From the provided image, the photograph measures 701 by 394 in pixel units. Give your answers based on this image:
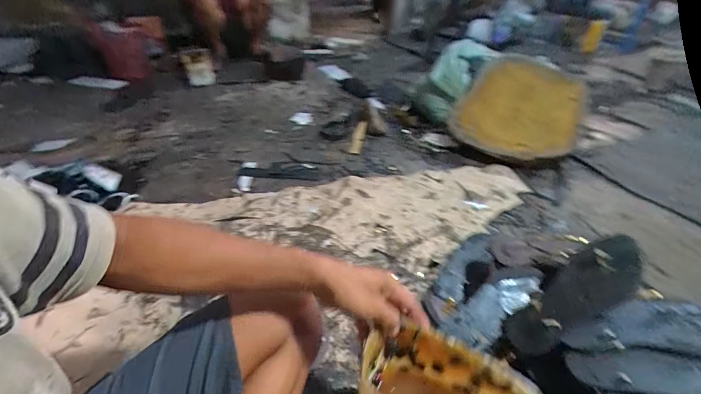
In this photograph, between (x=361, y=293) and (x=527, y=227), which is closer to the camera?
(x=361, y=293)

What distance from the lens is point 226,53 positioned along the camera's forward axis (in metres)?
2.316

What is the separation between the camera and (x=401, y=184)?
1.087m

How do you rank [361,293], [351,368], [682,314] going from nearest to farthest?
[361,293] → [682,314] → [351,368]

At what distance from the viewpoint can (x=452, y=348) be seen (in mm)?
395

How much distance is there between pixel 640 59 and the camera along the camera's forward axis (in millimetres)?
1933

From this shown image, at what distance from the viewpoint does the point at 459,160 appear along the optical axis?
4.044 ft

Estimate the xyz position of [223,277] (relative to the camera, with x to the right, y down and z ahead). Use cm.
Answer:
(-13.9, 8.9, 36.5)

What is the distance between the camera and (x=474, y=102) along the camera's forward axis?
118.1 cm

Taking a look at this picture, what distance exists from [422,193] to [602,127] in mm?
992

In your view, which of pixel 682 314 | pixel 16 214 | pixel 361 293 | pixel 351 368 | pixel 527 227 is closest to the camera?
pixel 16 214

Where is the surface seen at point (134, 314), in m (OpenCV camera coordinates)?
(-0.450, 0.245, 0.691)

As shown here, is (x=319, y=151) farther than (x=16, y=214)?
Yes

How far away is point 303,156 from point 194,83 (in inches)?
42.90

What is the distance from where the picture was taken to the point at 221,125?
4.998 ft

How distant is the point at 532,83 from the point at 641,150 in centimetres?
57.8

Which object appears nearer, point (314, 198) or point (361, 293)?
point (361, 293)

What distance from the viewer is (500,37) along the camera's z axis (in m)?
2.364

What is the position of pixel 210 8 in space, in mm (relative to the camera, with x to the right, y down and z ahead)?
(-1012, -1364, 2404)

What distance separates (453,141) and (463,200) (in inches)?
11.69

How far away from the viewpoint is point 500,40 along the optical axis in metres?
2.370

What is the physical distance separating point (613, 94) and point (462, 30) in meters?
0.889

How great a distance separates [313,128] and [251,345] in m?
1.096
